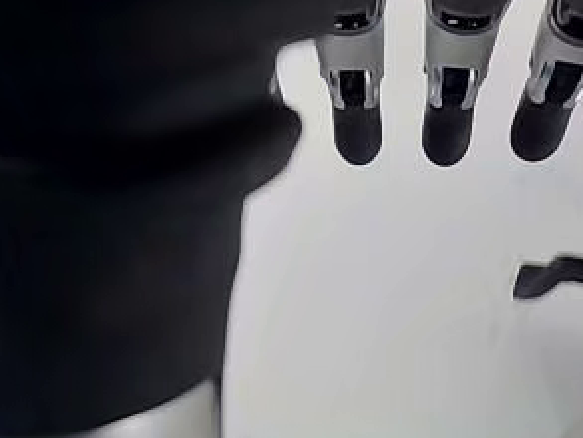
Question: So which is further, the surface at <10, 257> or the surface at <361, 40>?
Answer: The surface at <361, 40>.

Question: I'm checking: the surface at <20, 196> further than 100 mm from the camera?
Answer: No.

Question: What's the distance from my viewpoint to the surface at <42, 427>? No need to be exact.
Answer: 65 mm.

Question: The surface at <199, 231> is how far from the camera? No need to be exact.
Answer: 63 mm.

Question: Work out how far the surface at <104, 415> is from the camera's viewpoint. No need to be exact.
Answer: 65 mm.

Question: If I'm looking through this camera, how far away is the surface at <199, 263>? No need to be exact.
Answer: 64 mm.

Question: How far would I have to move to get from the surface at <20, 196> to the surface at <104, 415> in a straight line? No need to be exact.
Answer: 25 mm.

